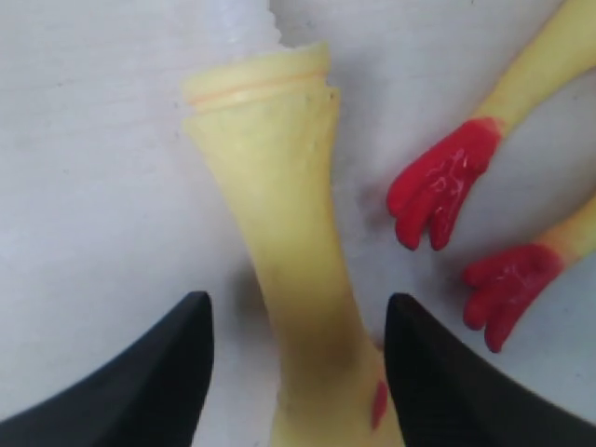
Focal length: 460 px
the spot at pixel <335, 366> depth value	0.12 meters
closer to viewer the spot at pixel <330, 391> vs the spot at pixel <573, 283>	The spot at pixel <330, 391>
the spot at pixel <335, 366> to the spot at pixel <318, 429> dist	0.02 meters
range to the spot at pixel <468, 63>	0.15 meters
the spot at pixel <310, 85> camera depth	0.10 meters
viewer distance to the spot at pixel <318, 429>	0.12 meters
